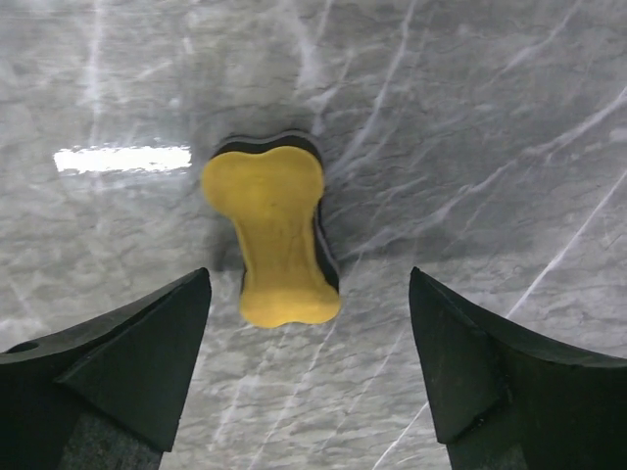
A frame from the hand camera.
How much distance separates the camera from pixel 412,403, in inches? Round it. It's roughly 8 inches from the lens.
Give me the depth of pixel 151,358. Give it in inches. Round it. I'd estimate 4 inches.
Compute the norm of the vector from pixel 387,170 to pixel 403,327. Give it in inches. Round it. Around 3 inches, point to point.
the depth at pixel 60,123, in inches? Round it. I'd estimate 5 inches.
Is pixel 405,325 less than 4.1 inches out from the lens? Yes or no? No.
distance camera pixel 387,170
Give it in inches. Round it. Pixel 387,170 sits about 5 inches away.
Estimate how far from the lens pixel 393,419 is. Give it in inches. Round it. Its depth is about 9 inches.
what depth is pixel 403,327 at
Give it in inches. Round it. That's 7 inches.
